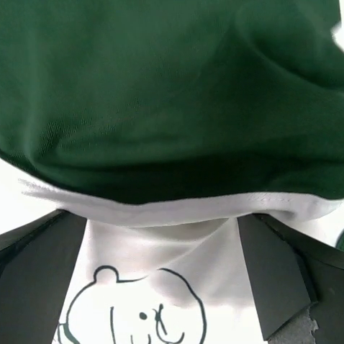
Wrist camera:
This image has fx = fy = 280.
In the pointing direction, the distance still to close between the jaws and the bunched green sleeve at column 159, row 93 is 36 mm.
